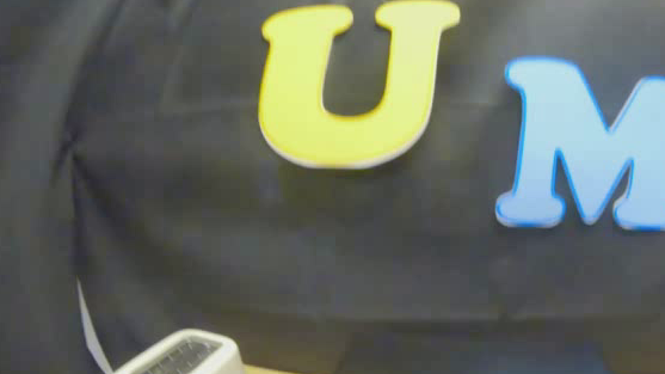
(1) Now find how far pixel column 158, row 165 is from pixel column 232, row 366. (Unit: centimeters) Use a full sentence.
Solution: The direct distance between pixel column 232, row 366 and pixel column 158, row 165 works out to 46.6 cm.
(2) How far back from the lens is pixel column 368, row 126? (Unit: centimeters) Use a full sentence.
Solution: In camera coordinates, pixel column 368, row 126 has a depth of 62.1 cm.
(3) For this photo, is pixel column 158, row 165 or pixel column 344, row 257 closer to the camera? Use a full sentence.
Solution: Of pixel column 158, row 165 and pixel column 344, row 257, nearest the camera position is pixel column 344, row 257.
